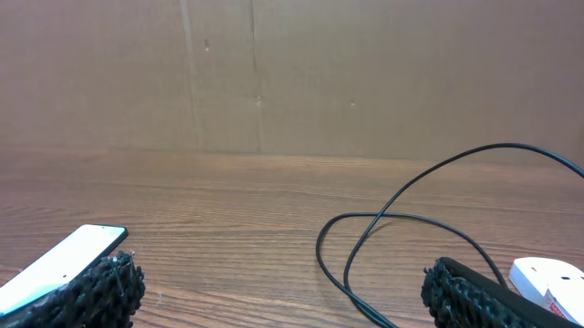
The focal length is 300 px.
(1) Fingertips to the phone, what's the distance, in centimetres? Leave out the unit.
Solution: 38.3
